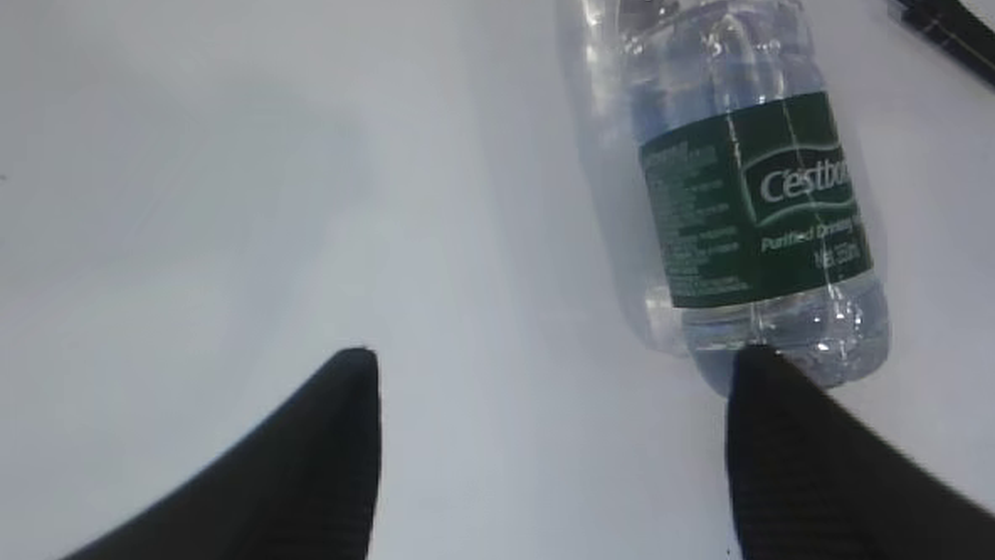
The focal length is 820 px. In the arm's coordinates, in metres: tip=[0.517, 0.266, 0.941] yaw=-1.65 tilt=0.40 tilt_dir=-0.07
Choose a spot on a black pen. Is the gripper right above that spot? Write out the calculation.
Black pen: pixel (935, 14)
Spot straight below the gripper: (549, 293)
Gap right in the image ≈ 0.131 m
Gap up in the image ≈ 0.096 m
Image right, in the arm's axes = (cos(yaw), sin(yaw)) = (cos(-1.65), sin(-1.65)) = (-0.079, -0.997)
Image up, in the arm's axes = (-sin(yaw), cos(yaw)) = (0.997, -0.079)
Move = gap right * image right + gap up * image up = 0.131 * (-0.079, -0.997) + 0.096 * (0.997, -0.079) = (0.085, -0.138) m
Goal = tip + move = (0.517, 0.266) + (0.085, -0.138) = (0.602, 0.128) m
Length of the move = sqrt(0.085^2 + (-0.138)^2) = 0.162 m
Lined up (within 0.02 m)? 0.162 >= 0.02, so no
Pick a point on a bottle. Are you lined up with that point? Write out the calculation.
Bottle: pixel (742, 155)
Spot straight below the gripper: (549, 293)
Gap right in the image ≈ 0.054 m
Gap up in the image ≈ 0.044 m
Image right, in the arm's axes = (cos(yaw), sin(yaw)) = (cos(-1.65), sin(-1.65)) = (-0.079, -0.997)
Image up, in the arm's axes = (-sin(yaw), cos(yaw)) = (0.997, -0.079)
Move = gap right * image right + gap up * image up = 0.054 * (-0.079, -0.997) + 0.044 * (0.997, -0.079) = (0.040, -0.057) m
Goal = tip + move = (0.517, 0.266) + (0.040, -0.057) = (0.557, 0.209) m
Length of the move = sqrt(0.040^2 + (-0.057)^2) = 0.070 m
Lined up (within 0.02 m)? 0.070 >= 0.02, so no
